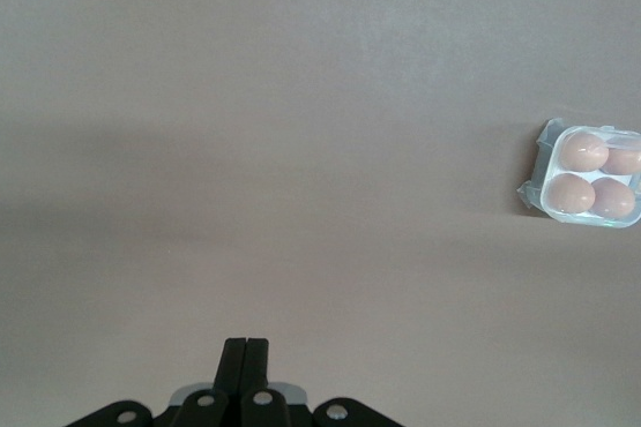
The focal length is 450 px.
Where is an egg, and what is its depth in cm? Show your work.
Location: (583, 152)
Opposite edges: (584, 132), (584, 171)
Span in pixels = 171 − 132 = 39 px
Physical span ≈ 4.0 cm
Distance from the camera = focal length × physical span ÷ span in pixels = 450 × 4.0 ÷ 39 = 46.2 cm
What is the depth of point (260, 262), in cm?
51.3
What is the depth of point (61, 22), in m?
0.427
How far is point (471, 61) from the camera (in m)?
0.465
